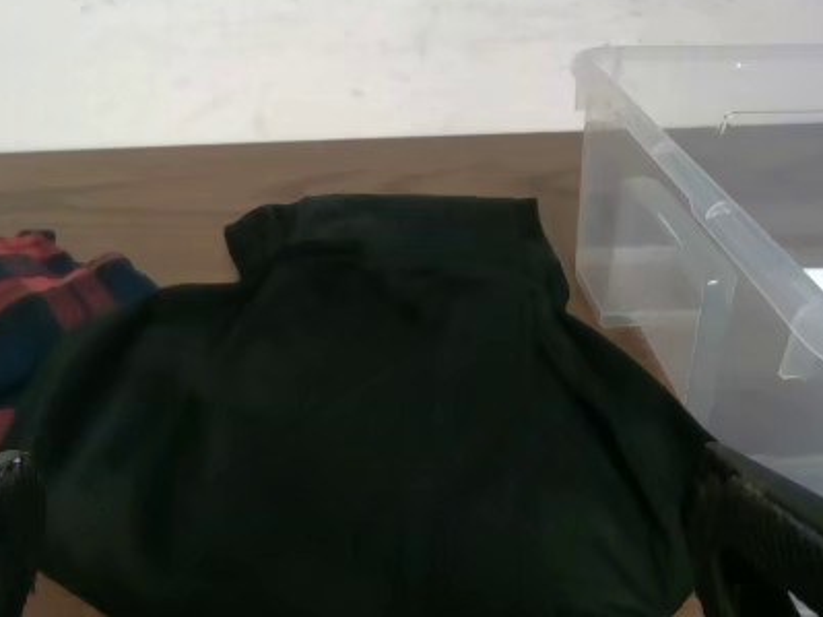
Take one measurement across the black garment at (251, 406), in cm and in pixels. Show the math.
Real size ≈ 26.8 cm
Opposite edges: (21, 406), (679, 406)
Apparent size = 679 - 21 = 658 px
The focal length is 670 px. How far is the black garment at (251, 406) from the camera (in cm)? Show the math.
Depth = focal length * real size / apparent size = 670 * 26.8 / 658 = 27.3 cm
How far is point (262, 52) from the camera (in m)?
0.570
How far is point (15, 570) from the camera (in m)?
0.092
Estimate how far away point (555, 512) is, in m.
0.248
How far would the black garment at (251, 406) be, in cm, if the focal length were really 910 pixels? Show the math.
Depth = focal length * real size / apparent size = 910 * 26.8 / 658 = 37.1 cm
